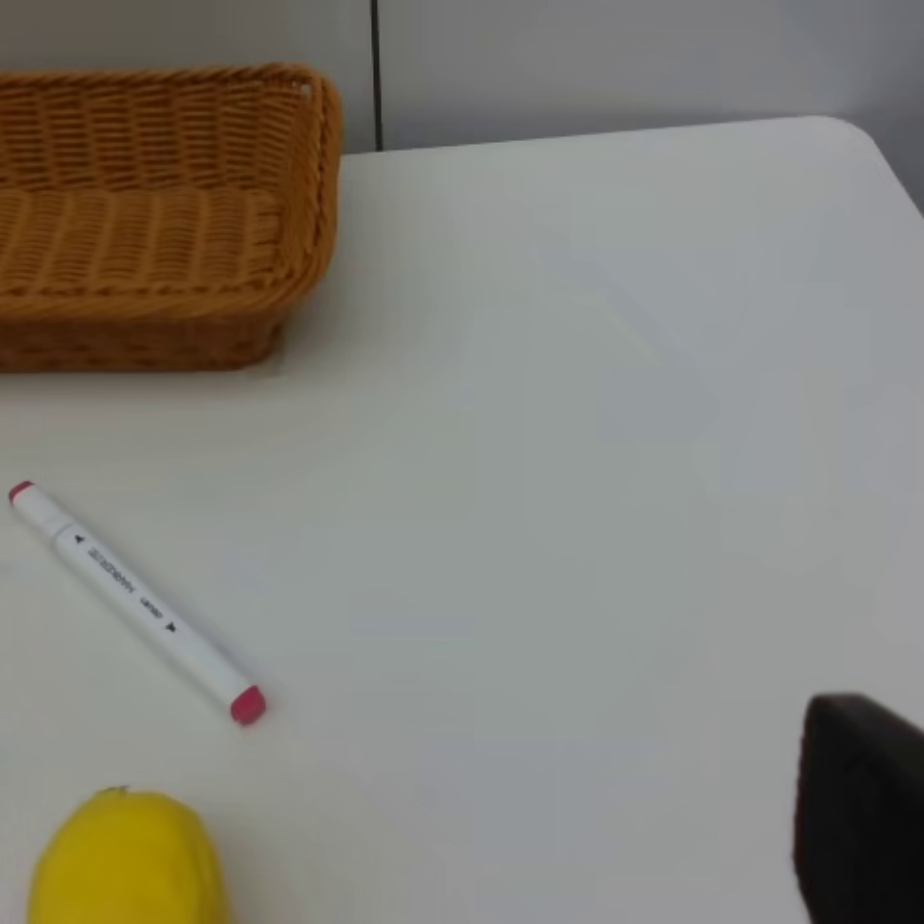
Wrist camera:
[INFO] Gripper-view vertical move to the lemon near (129, 861): down
[INFO] the marker near (74, 543) lateral side vs the fingertips: left
[INFO] the lemon near (129, 861) offset from the gripper tips along pointing direction: 0.17 meters
[INFO] the lemon near (129, 861) lateral side vs the fingertips: left
[INFO] tool tip to the marker near (74, 543) along axis: 0.31 meters
